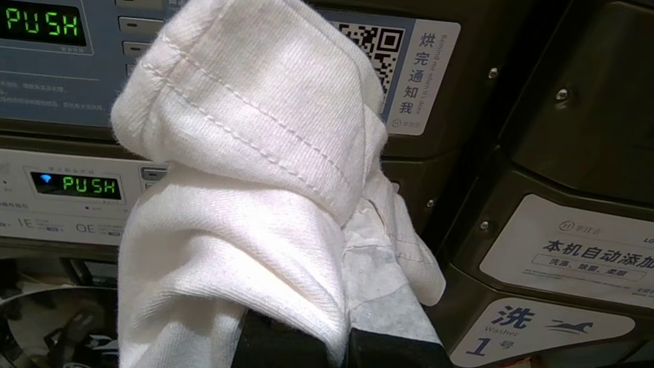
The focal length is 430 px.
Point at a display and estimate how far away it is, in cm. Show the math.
Position in the image: (42, 20)
Edge pixels: (20, 40), (24, 1)
Size in pixels = sqrt((24 - 20)^2 + (40 - 1)^2) = 39 px
Physical size: about 2.4 cm
Depth = focal length * physical size / size in pixels = 430 * 2.4 / 39 = 26.5 cm
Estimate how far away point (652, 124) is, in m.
0.29
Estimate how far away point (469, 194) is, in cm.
40.0
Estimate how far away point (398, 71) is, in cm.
28.7
